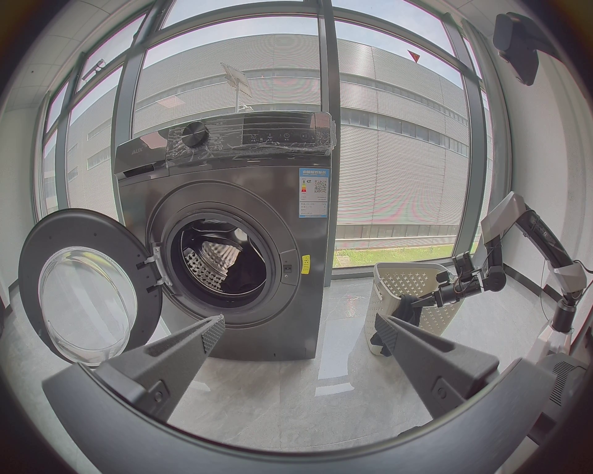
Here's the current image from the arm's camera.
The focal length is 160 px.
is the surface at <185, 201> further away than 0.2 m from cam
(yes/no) yes
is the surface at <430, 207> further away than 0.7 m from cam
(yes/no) yes
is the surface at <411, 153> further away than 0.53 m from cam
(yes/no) yes
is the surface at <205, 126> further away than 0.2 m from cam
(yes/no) yes
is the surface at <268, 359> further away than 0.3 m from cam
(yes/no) yes
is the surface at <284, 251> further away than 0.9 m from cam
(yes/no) no
